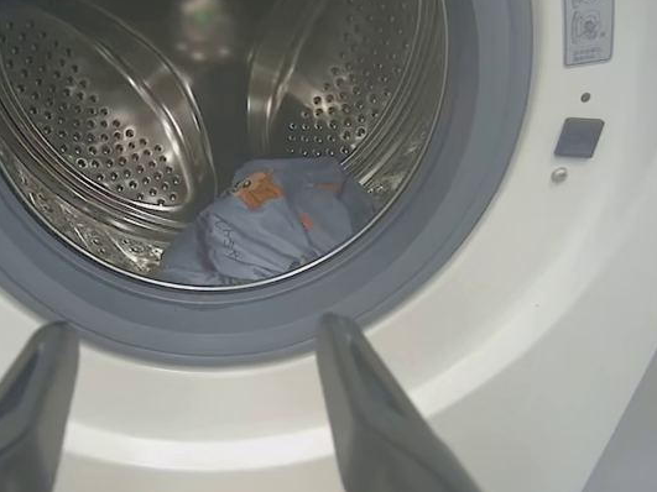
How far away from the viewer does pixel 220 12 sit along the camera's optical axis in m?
0.533

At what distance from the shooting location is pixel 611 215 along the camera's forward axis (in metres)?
0.369

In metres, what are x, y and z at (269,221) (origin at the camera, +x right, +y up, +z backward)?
(-0.048, 0.020, -0.497)

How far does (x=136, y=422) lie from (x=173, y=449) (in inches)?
1.25

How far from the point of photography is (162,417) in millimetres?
394

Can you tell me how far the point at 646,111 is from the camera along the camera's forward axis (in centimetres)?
34.3

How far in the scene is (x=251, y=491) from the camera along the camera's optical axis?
0.420 metres

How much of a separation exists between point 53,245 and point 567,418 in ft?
1.172

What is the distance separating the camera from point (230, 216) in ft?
1.653

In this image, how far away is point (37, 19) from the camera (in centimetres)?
49.2

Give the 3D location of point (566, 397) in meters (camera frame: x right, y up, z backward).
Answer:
(0.151, -0.098, -0.428)

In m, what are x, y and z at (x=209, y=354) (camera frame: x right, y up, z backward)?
(-0.075, -0.069, -0.381)

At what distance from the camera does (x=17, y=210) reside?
337 mm

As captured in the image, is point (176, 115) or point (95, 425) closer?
point (95, 425)

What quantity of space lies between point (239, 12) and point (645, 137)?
0.346 m

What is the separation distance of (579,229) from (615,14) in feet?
0.391

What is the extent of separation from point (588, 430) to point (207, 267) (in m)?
0.290

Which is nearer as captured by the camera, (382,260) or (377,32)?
(382,260)

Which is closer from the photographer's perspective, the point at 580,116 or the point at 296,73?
the point at 580,116

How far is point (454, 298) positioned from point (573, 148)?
4.27 inches

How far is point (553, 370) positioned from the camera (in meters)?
0.414
